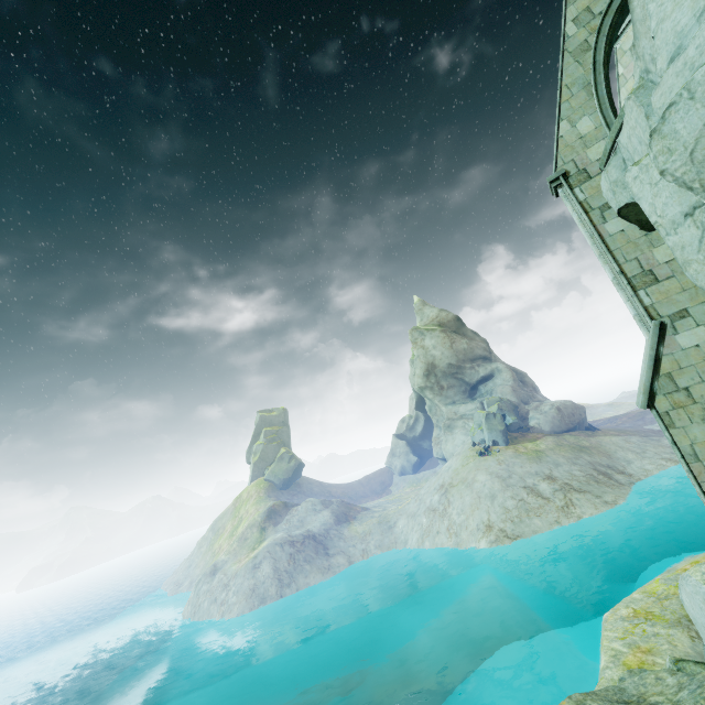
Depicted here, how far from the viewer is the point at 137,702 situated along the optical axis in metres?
32.2

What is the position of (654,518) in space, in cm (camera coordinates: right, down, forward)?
(2320, 1272, 2705)

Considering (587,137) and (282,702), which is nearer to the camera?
(587,137)

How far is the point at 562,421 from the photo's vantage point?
137 feet

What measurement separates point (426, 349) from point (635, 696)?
50670 mm

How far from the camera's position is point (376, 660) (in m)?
25.8

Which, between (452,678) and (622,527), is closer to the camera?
(452,678)

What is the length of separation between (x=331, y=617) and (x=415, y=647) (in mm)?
8664

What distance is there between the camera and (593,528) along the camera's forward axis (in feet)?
91.1

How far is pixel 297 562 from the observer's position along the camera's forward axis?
37656 millimetres

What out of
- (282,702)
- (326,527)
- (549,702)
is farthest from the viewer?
(326,527)

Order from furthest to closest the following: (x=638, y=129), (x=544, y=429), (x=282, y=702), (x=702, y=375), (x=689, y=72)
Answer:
1. (x=544, y=429)
2. (x=282, y=702)
3. (x=702, y=375)
4. (x=638, y=129)
5. (x=689, y=72)

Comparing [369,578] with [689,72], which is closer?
[689,72]

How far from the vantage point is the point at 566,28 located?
10070 mm

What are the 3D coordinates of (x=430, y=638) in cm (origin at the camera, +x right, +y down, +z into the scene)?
(544, 2001, 2467)

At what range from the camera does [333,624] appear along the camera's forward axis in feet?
97.7

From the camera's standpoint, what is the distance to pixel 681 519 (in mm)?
26766

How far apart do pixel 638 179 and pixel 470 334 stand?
54103 mm

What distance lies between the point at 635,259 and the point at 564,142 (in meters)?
3.89

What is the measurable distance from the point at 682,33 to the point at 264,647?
3943 cm

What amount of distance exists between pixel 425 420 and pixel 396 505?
21047mm

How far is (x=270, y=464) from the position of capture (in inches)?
2694

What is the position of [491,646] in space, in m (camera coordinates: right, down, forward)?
(9.31, 19.61, 23.55)
